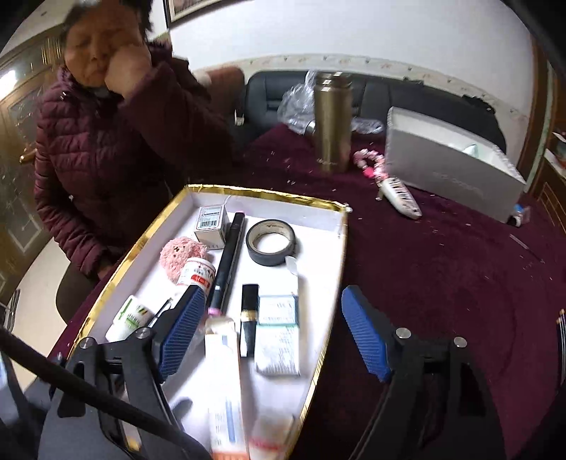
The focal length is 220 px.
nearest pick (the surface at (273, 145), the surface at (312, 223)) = The surface at (312, 223).
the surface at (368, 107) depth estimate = 104.3 cm.
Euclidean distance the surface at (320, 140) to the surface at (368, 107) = 102.5 cm.
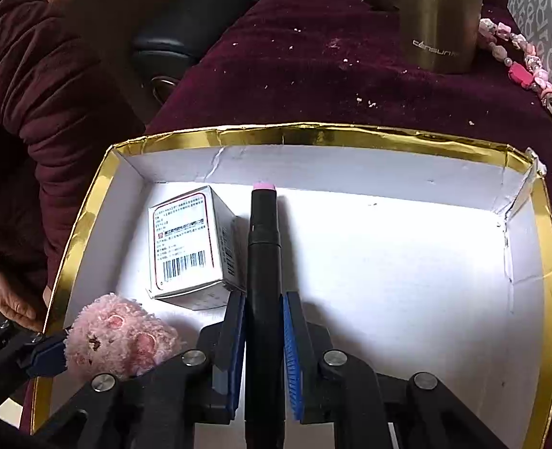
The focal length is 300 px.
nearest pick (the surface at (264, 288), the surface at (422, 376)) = The surface at (422, 376).
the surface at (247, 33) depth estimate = 24.3 cm.
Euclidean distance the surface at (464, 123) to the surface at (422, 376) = 16.0 cm.
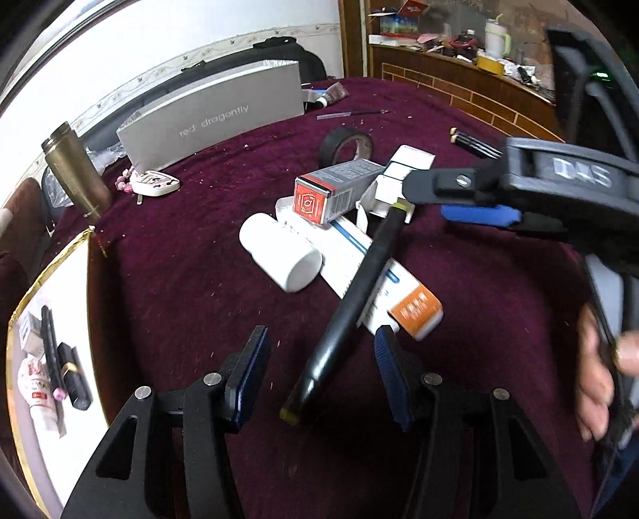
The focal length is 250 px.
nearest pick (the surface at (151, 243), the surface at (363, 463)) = The surface at (363, 463).
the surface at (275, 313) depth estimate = 15.9 cm.
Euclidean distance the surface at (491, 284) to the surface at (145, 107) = 61.0 cm.
